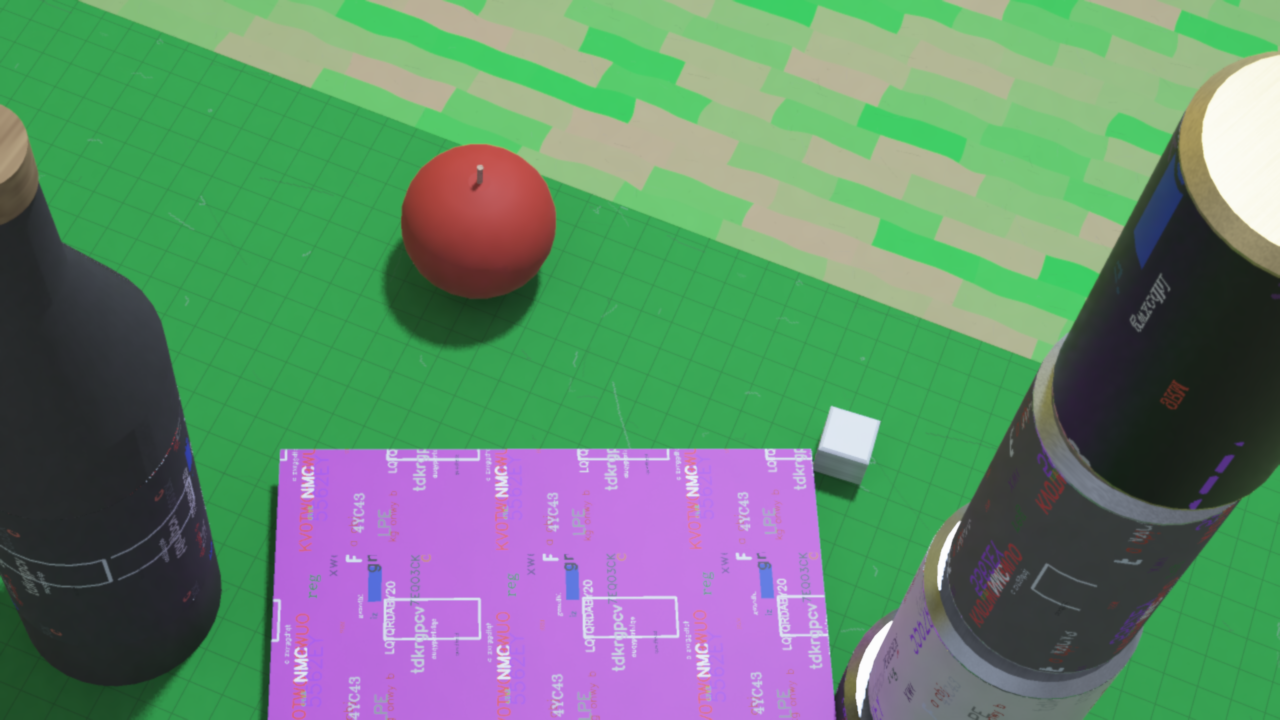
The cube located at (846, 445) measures twenty-one millimetres across.
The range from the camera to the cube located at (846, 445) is eight hundred forty-three millimetres.
